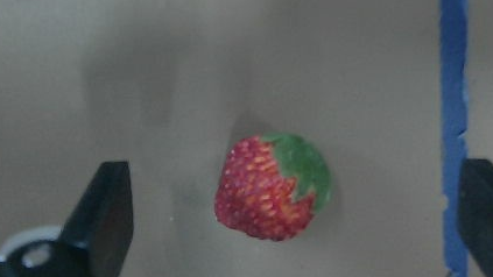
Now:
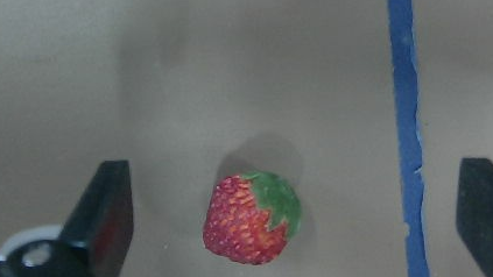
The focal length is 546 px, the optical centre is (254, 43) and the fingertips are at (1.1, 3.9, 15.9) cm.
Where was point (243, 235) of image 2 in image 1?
[263, 207]
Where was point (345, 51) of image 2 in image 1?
out of view
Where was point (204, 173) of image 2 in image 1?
[216, 135]
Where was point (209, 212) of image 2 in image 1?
[222, 180]
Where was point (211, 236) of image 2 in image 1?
[225, 208]
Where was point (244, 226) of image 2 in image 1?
[264, 196]
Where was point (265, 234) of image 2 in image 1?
[289, 206]
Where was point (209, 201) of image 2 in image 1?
[222, 167]
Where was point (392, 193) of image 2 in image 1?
[430, 161]
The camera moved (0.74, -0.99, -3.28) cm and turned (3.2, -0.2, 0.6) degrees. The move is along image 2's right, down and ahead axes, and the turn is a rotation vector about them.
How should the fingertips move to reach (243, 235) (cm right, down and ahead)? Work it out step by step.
Same point in image 1: (263, 207)
Lens distortion: small
Corrected for the turn = (263, 207) rotated by (-3.2, 0.2, -0.6) degrees = (267, 241)
Shift in x = 267 − 243 = 24 px
Pixels from centre = 267 − 254 = 13 px
Depth = (focal length × move right − pixels from centre × move ahead) ÷ shift = (546 × 0.74 − 13 × (-3.28)) ÷ 24 = (404.04 − (-42.64)) ÷ 24 = 446.68 ÷ 24 = 18.6 cm
Right of the camera = (x − centre x) × depth ÷ focal length = (243 − 254) × 18.6 ÷ 546 = -0.4 cm
Down from the camera = (y − centre y) × depth ÷ focal length = (235 − 43) × 18.6 ÷ 546 = 6.5 cm
Offset = (right, down, depth) − fingertips = (-0.4, 6.5, 18.6) − (1.1, 3.9, 15.9) = (-1.5, 2.6, 2.7) cm
Would the fingertips close on that exact spot? no
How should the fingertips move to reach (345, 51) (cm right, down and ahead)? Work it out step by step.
Same point in image 1: out of view, so can't triangulate
Depth ≈ 20.2 cm
Right of the camera = (x − centre x) × depth ÷ focal length = (345 − 254) × 20.2 ÷ 546 = 3.4 cm
Down from the camera = (y − centre y) × depth ÷ focal length = (51 − 43) × 20.2 ÷ 546 = 0.3 cm
Offset = (right, down, depth) − fingertips = (3.4, 0.3, 20.2) − (1.1, 3.9, 15.9) = (2.3, -3.6, 4.3) cm
Would the fingertips close on that exact spot? no
